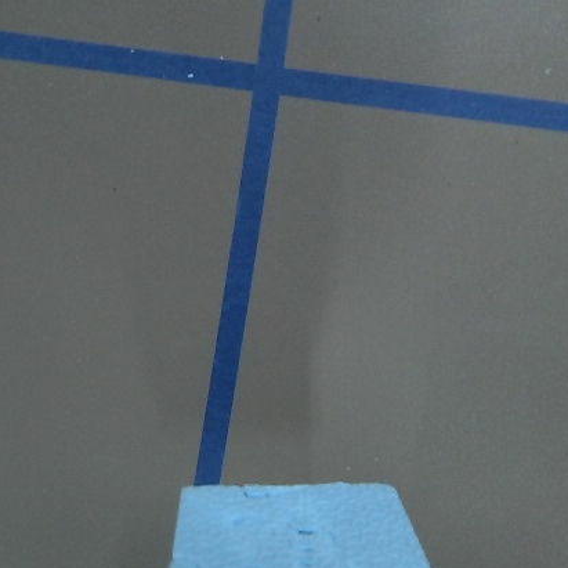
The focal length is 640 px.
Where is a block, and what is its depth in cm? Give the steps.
Location: (267, 557)
Edges: (173, 556), (424, 556)
Size in the image = 424 - 173 = 251 px
True size ~ 5.0 cm
Distance from the camera = focal length * true size / size in the image = 640 * 5.0 / 251 = 12.7 cm
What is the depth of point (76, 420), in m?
0.25
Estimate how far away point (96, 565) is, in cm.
25.5
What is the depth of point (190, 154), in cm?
23.9
